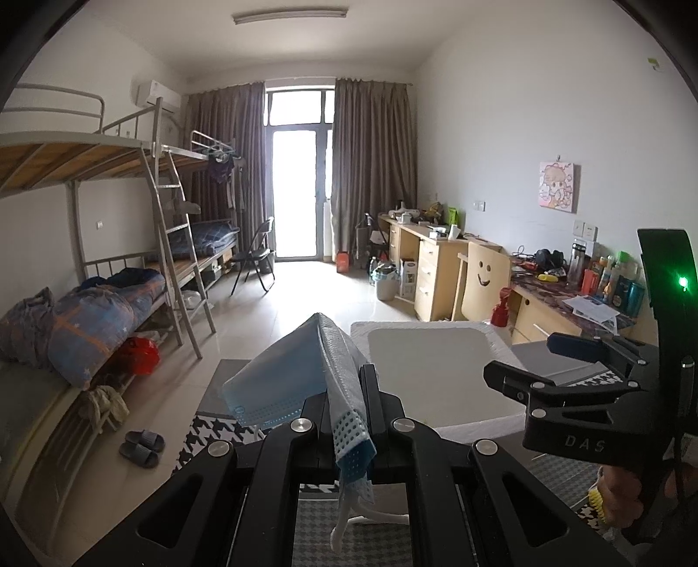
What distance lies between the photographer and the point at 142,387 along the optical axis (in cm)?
128.5

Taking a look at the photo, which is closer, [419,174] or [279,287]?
[279,287]

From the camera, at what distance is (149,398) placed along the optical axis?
1.22 metres

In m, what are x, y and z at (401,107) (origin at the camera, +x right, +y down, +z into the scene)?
(0.718, -2.806, 3.038)

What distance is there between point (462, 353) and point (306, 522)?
27.5 cm

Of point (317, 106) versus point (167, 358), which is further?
point (317, 106)

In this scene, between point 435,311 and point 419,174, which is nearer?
point 435,311

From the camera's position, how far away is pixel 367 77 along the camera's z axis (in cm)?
281.0

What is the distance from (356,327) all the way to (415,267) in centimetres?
234.0

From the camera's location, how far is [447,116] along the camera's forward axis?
7.548 feet

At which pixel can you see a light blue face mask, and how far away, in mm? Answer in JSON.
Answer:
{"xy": [287, 374], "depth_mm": 143}

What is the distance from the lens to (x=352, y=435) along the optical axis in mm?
71

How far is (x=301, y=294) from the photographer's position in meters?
2.78

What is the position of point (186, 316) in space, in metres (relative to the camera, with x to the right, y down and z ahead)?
(-1.078, 0.078, 1.534)

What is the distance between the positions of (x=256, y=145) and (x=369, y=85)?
1.81 metres

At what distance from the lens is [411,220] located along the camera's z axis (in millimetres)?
2809

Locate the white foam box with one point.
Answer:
[441,418]

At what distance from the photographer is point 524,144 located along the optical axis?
133.9 cm

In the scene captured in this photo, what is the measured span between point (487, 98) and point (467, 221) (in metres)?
1.23
